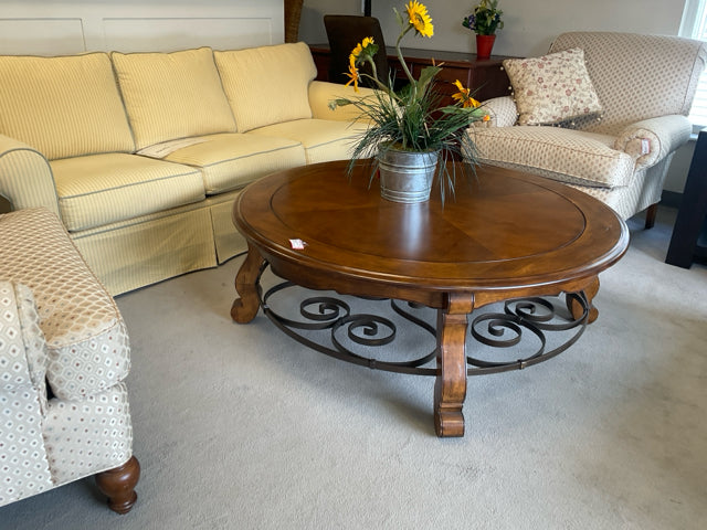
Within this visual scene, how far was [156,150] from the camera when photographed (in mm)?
2658

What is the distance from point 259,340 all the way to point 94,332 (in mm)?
873

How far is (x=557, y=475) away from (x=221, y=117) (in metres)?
2.24

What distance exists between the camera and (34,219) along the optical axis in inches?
66.1

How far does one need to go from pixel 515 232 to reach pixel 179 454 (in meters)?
1.09

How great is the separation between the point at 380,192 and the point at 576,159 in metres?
1.09

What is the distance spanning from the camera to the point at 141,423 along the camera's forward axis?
166 centimetres

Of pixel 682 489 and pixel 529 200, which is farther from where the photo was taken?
pixel 529 200

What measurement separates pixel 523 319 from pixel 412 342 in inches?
15.2

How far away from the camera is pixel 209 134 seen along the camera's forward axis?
2926 millimetres

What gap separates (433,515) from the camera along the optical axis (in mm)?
1386

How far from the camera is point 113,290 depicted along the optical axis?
2324 mm

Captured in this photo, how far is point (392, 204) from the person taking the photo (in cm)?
193

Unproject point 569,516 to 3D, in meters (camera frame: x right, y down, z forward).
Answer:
(0.49, 0.57, 1.38)

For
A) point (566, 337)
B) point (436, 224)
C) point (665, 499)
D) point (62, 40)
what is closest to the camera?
point (665, 499)

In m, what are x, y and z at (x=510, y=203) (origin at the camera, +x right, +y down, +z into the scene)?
(0.51, -0.20, 1.97)

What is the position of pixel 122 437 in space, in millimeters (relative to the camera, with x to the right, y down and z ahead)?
(-504, 377, 1321)

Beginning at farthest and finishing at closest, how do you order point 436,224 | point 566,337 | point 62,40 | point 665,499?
1. point 62,40
2. point 566,337
3. point 436,224
4. point 665,499

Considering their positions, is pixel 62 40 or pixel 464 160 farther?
pixel 62 40

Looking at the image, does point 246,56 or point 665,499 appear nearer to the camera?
point 665,499

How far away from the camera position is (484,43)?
12.5ft

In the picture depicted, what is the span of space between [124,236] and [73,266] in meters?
0.90

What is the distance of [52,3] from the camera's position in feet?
8.73
